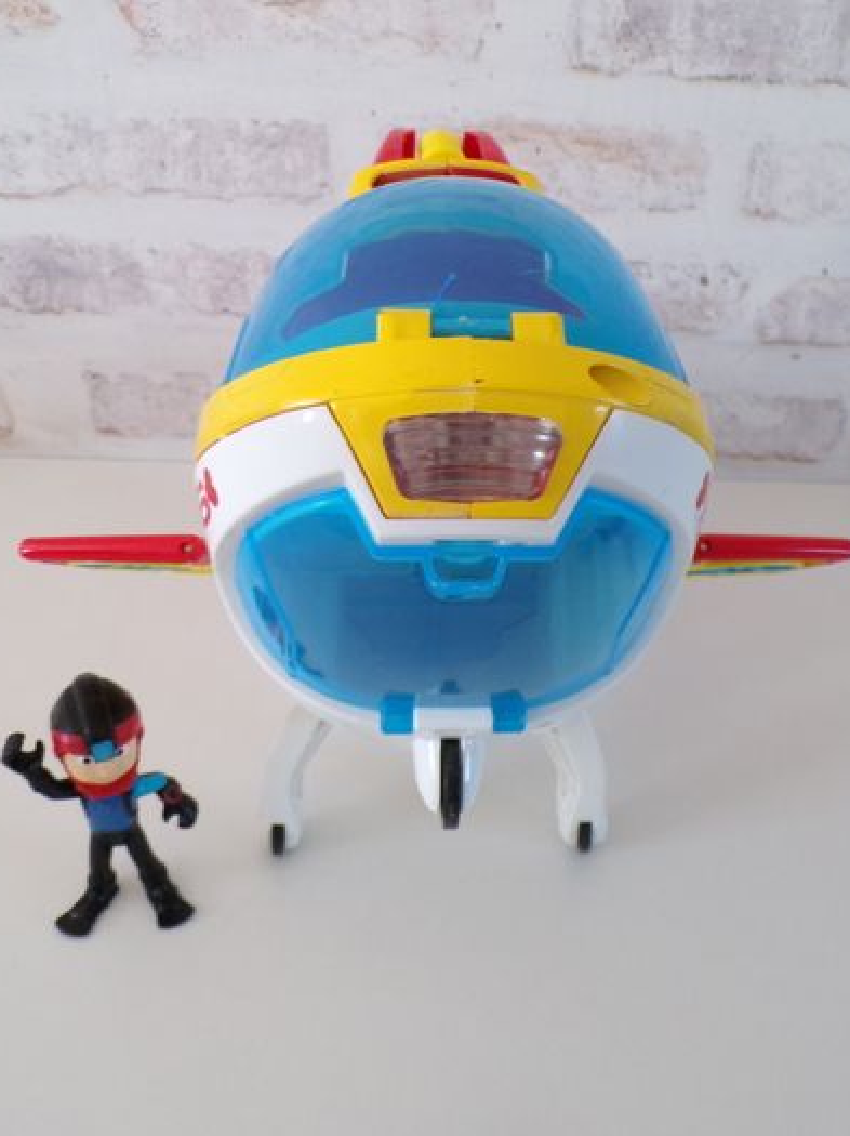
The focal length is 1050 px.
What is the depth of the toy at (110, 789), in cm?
29.2
